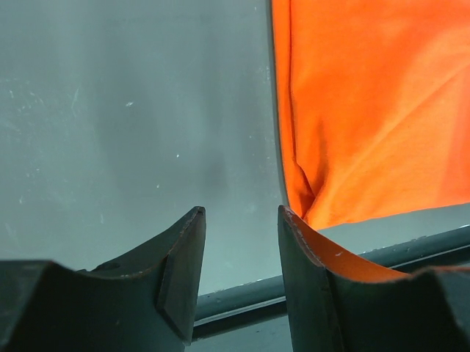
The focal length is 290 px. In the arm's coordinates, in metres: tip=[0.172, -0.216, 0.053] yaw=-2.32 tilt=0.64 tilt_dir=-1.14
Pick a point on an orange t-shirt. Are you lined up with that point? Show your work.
Orange t-shirt: pixel (372, 72)
Spot straight below the gripper: (223, 187)
Offset right in the picture ≈ 0.082 m
Offset up in the picture ≈ 0.071 m
Picture right, in the arm's axes = (cos(yaw), sin(yaw)) = (cos(-2.32), sin(-2.32)) = (-0.681, -0.732)
Picture up, in the arm's axes = (-sin(yaw), cos(yaw)) = (0.732, -0.681)
Move = offset right · picture right + offset up · picture up = 0.082 · (-0.681, -0.732) + 0.071 · (0.732, -0.681) = (-0.004, -0.108) m
Goal = tip + move = (0.172, -0.216) + (-0.004, -0.108) = (0.168, -0.324) m
Length of the move = √((-0.004)² + (-0.108)²) = 0.108 m
Lined up (within 0.02 m)? 0.108 ≥ 0.02, so no
